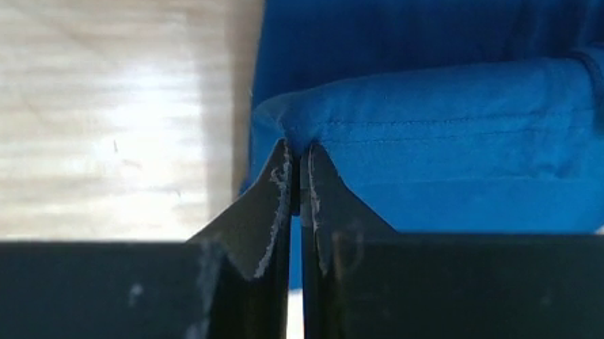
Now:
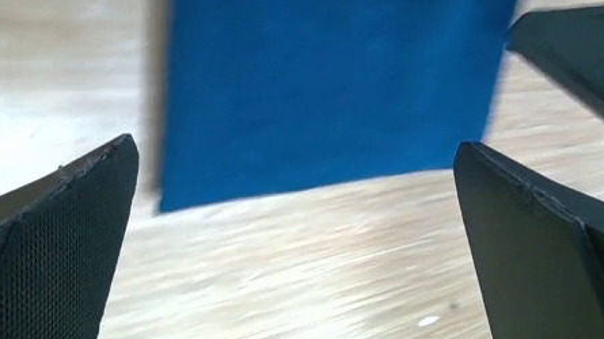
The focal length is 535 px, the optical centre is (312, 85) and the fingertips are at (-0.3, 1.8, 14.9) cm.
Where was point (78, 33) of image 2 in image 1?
[159, 46]
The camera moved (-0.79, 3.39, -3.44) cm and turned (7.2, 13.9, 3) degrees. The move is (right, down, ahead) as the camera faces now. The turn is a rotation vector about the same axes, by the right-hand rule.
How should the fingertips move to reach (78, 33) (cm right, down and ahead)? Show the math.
Same point in image 1: (159, 46)
Lens distortion: small
Without the rotation = (159, 46) rotated by (-7.2, -13.9, -3) degrees = (5, 126)
Disparity in y = 126 − 33 = 93 px
Pixels from centre = 126 − 85 = 41 px
Depth = (focal length × move down − pixels from centre × move ahead) / disparity = (535 × 3.39 − 41 × (-3.44)) / 93 = (1813.65 − (-141.04)) / 93 = 1954.69 / 93 = 21.0 cm
Right of the camera = (x − centre x) × depth / focal length = (78 − 312) × 21.0 / 535 = -9.2 cm
Down from the camera = (y − centre y) × depth / focal length = (33 − 85) × 21.0 / 535 = -2.0 cm
Offset = (right, down, depth) − fingertips = (-9.2, -2.0, 21.0) − (-0.3, 1.8, 14.9) = (-8.9, -3.8, 6.1) cm
Between the fingers? no
